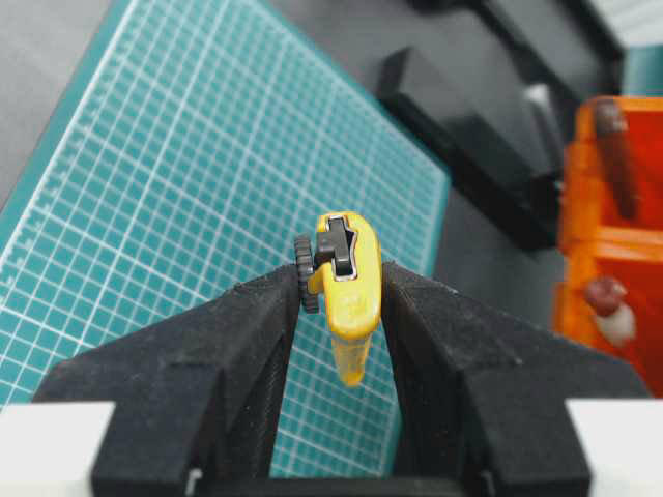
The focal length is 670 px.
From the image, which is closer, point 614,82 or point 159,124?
point 159,124

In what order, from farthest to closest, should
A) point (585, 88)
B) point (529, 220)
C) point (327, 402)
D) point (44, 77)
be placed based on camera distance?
point (585, 88)
point (529, 220)
point (327, 402)
point (44, 77)

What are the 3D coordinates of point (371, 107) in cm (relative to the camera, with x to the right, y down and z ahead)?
(3.1, -10.9, 48.7)

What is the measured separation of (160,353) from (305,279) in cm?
6.2

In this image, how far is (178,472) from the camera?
0.226ft

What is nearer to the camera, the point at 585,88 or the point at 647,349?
the point at 647,349

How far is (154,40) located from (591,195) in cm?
26.0

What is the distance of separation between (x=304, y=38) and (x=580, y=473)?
0.404m

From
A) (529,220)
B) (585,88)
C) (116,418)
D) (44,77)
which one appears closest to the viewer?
(116,418)

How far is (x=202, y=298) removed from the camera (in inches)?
14.29

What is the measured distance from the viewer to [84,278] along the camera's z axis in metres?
0.318

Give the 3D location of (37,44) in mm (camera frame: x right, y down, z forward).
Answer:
(-135, -100, 313)

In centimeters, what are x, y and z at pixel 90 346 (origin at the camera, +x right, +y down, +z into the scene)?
(-11.2, 4.1, 31.7)

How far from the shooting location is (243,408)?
7.7 centimetres

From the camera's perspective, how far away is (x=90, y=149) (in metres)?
0.327

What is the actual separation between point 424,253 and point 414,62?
0.142 m

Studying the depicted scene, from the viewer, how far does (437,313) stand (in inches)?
4.44

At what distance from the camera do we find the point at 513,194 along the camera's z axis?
58.5 centimetres

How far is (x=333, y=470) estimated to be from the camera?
416 millimetres

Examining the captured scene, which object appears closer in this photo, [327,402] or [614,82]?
[327,402]

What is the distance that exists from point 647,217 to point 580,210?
0.409 ft

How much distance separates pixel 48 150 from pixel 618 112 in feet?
0.955

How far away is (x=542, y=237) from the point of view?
0.633m
